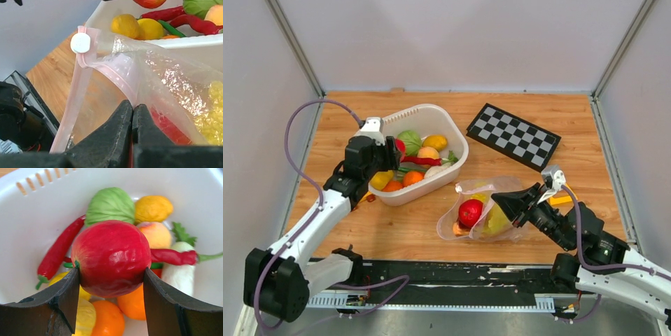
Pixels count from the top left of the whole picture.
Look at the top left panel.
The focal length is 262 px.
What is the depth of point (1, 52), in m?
0.746
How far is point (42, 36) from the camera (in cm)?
79.9
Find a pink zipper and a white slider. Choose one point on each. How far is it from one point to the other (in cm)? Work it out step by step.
Pink zipper: at (98, 62), depth ≈ 18.1 cm
White slider: at (80, 43), depth ≈ 18.9 cm
Gap across the image ≈ 2.0 cm
Depth gap = 18.9 - 18.1 = 0.8 cm
Distance = √(gap across the image² + depth gap²) = √(2.0² + 0.8²) = 2.2 cm
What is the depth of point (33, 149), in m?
0.536
